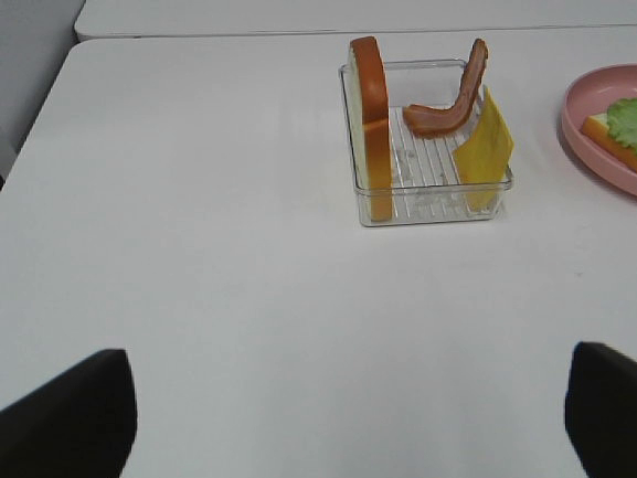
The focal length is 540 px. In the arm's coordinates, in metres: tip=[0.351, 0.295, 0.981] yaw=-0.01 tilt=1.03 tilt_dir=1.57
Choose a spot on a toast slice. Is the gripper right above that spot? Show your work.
Toast slice: pixel (367, 94)
Going straight down, the gripper lands: below the image
Error right in the image ≈ 0.012 m
Error up in the image ≈ 0.293 m
Image right, in the arm's axes = (cos(yaw), sin(yaw)) = (cos(-0.01), sin(-0.01)) = (1.000, -0.010)
Image up, in the arm's axes = (-sin(yaw), cos(yaw)) = (0.010, 1.000)
Move = error right × image right + error up × image up = 0.012 × (1.000, -0.010) + 0.293 × (0.010, 1.000) = (0.015, 0.293) m
Goal = tip + move = (0.351, 0.295) + (0.015, 0.293) = (0.366, 0.588) m
Length of the move = √(0.015² + 0.293²) = 0.293 m
Lined up (within 0.02 m)? 0.293 ≥ 0.02, so no
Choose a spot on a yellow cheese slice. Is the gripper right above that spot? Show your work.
Yellow cheese slice: pixel (481, 157)
Going straight down, the gripper lands: below the image
Error right in the image ≈ 0.121 m
Error up in the image ≈ 0.321 m
Image right, in the arm's axes = (cos(yaw), sin(yaw)) = (cos(-0.01), sin(-0.01)) = (1.000, -0.010)
Image up, in the arm's axes = (-sin(yaw), cos(yaw)) = (0.010, 1.000)
Move = error right × image right + error up × image up = 0.121 × (1.000, -0.010) + 0.321 × (0.010, 1.000) = (0.124, 0.320) m
Goal = tip + move = (0.351, 0.295) + (0.124, 0.320) = (0.475, 0.615) m
Length of the move = √(0.124² + 0.320²) = 0.343 m
Lined up (within 0.02 m)? 0.343 ≥ 0.02, so no
